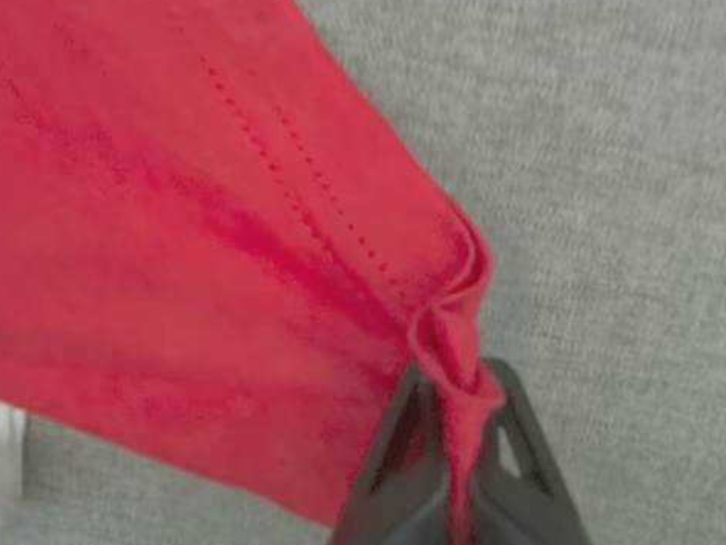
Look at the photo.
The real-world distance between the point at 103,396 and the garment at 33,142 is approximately 0.047 meters.
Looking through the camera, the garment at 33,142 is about 0.137 meters away.
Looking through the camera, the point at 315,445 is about 0.138 meters away.
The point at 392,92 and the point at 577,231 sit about 0.041 meters from each other.
